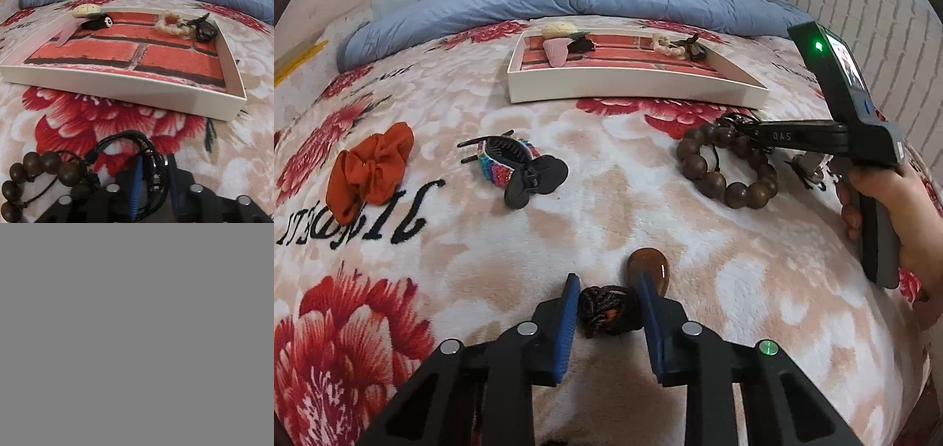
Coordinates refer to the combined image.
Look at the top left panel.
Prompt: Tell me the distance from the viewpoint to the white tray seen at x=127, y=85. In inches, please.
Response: 5.5 inches

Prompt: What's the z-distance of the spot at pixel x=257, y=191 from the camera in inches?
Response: 3.7 inches

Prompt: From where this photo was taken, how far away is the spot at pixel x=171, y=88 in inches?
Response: 5.1 inches

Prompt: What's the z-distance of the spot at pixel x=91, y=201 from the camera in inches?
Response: 2.7 inches

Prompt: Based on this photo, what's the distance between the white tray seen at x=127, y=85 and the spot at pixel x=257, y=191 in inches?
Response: 5.9 inches

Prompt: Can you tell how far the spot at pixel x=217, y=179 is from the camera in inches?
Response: 4.2 inches

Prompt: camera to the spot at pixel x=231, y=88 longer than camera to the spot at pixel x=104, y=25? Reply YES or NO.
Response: NO

